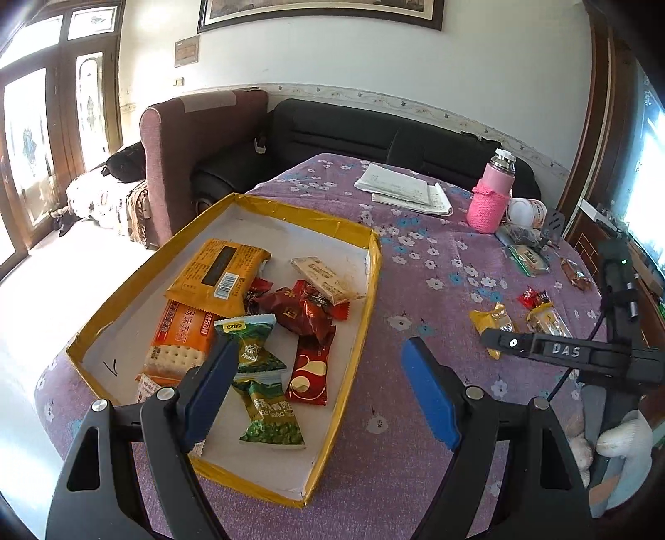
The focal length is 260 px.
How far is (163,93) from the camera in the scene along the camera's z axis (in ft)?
5.515

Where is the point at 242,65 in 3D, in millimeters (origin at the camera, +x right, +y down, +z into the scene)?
(-597, -1597, 1418)

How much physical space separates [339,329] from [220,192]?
119.3cm

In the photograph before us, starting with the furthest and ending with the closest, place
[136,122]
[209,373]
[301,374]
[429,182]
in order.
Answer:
[136,122] > [429,182] > [301,374] > [209,373]

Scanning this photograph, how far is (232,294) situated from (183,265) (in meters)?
0.105

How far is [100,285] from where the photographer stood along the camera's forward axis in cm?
111.3

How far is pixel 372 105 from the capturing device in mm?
1402

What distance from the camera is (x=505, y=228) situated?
481mm

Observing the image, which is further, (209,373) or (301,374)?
(301,374)

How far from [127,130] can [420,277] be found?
3.415 meters

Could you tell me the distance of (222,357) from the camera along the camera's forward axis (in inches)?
3.72

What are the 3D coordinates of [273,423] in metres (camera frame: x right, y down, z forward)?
(-0.031, 0.100, 0.147)

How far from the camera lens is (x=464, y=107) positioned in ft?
3.940

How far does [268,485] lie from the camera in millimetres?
133

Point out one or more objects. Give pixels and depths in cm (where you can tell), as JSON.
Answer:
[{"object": "yellow pack", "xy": [492, 320], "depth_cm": 24.9}, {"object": "maroon armchair", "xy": [195, 136], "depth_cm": 109.0}, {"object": "shallow yellow-rimmed box", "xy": [370, 266]}, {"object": "green-wrapped snack", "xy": [528, 258], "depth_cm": 39.0}, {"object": "pink sleeved flask", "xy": [492, 195], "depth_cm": 40.6}, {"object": "black sofa", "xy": [374, 132], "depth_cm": 132.5}]

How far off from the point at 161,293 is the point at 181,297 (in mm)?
54

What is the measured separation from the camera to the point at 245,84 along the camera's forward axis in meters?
1.520

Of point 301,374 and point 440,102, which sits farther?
point 440,102
